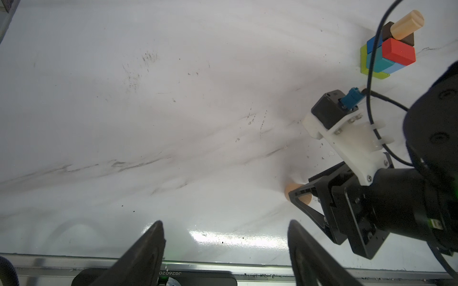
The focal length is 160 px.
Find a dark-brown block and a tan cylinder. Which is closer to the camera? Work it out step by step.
Dark-brown block: at (408, 40), depth ~ 30.6 cm
Tan cylinder: at (411, 23), depth ~ 27.4 cm
Compare the depths: 27.4 < 30.6
Answer: tan cylinder
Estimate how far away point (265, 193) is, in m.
0.26
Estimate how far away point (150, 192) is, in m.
0.22
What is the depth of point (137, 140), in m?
0.23
